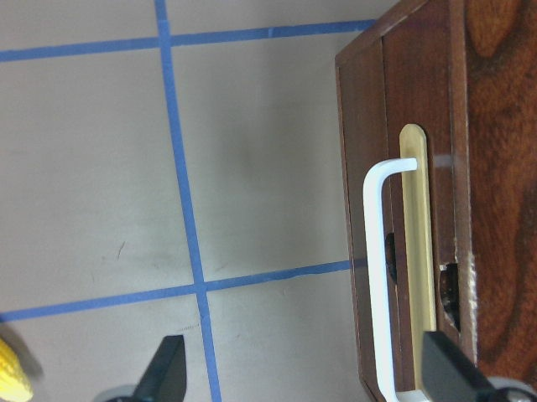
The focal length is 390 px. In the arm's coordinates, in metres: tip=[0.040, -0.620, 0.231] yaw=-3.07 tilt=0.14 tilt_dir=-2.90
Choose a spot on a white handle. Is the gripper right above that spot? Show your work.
White handle: at (375, 177)
Going straight down, the gripper lands at: (251, 238)
Error right in the image ≈ 0.062 m
Error up in the image ≈ 0.065 m
Image right, in the arm's axes = (cos(yaw), sin(yaw)) = (cos(-3.07), sin(-3.07)) = (-0.997, -0.072)
Image up, in the arm's axes = (-sin(yaw), cos(yaw)) = (0.072, -0.997)
Move = error right × image right + error up × image up = 0.062 × (-0.997, -0.072) + 0.065 × (0.072, -0.997) = (-0.057, -0.069) m
Target = tip + move = (0.040, -0.620) + (-0.057, -0.069) = (-0.017, -0.689) m
Distance to move = √((-0.057)² + (-0.069)²) = 0.089 m
Lined up (within 0.02 m)? 0.089 ≥ 0.02, so no
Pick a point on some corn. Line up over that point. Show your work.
Corn: at (15, 389)
Going straight down, the gripper lands at: (251, 238)
Error right in the image ≈ -0.231 m
Error up in the image ≈ -0.133 m
Image right, in the arm's axes = (cos(yaw), sin(yaw)) = (cos(-3.07), sin(-3.07)) = (-0.997, -0.072)
Image up, in the arm's axes = (-sin(yaw), cos(yaw)) = (0.072, -0.997)
Move = error right × image right + error up × image up = -0.231 × (-0.997, -0.072) + (-0.133) × (0.072, -0.997) = (0.221, 0.149) m
Target = tip + move = (0.040, -0.620) + (0.221, 0.149) = (0.261, -0.471) m
Distance to move = √(0.221² + 0.149²) = 0.267 m
Lined up already (within 0.02 m)? 0.267 ≥ 0.02, so no
